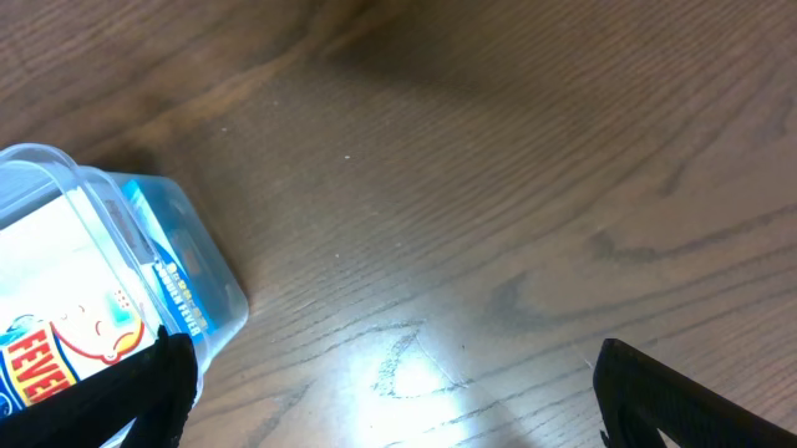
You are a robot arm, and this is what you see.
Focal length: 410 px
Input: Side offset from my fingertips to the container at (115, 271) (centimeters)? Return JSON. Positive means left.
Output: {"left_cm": 13.7}
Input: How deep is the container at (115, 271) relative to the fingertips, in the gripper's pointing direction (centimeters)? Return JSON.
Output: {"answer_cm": 9.5}
